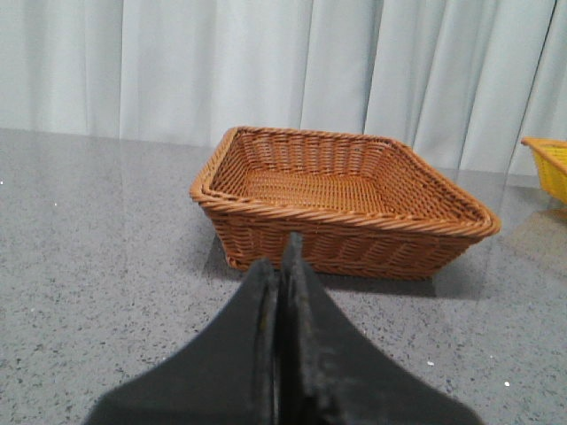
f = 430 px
- Does the camera see the spot at column 387, row 373 at a greater distance than the empty brown wicker basket located at column 341, row 232?
- no
- How far from the camera would you say the spot at column 221, row 333 is? Roughly is fine.
- 0.08 m
- Give me the depth of the spot at column 179, row 45. Roughly is fine.
- 0.73 m
- What's the 3D distance the spot at column 179, row 45 to the empty brown wicker basket located at column 341, row 232? Roughly is fine.
- 0.54 m
- Which is at less depth: the spot at column 425, row 197 or the spot at column 99, row 271?
- the spot at column 99, row 271
